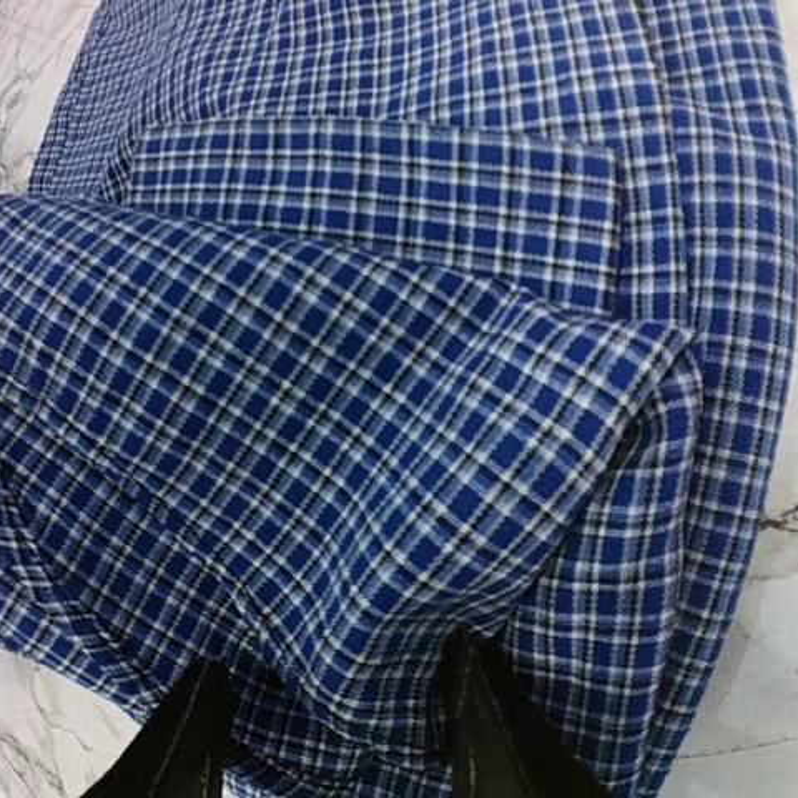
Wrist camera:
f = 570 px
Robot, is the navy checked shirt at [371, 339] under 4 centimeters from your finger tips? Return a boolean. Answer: false
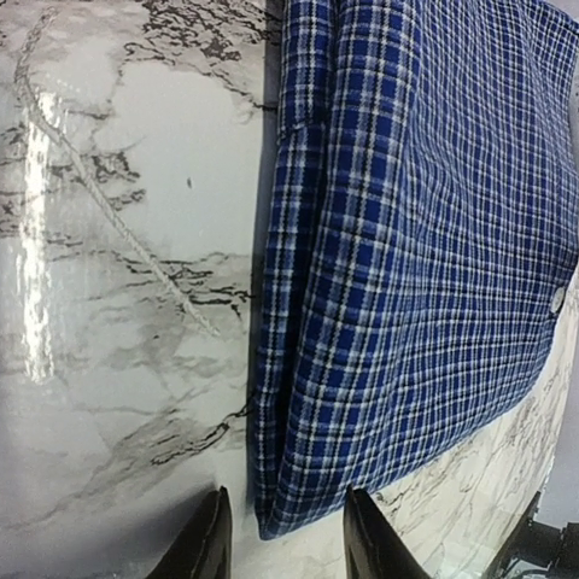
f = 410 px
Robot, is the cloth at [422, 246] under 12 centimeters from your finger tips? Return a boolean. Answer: true
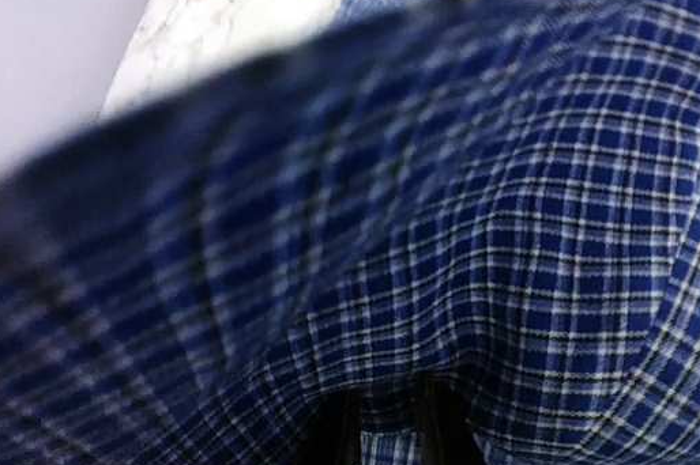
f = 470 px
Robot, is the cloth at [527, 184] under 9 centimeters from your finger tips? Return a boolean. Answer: true
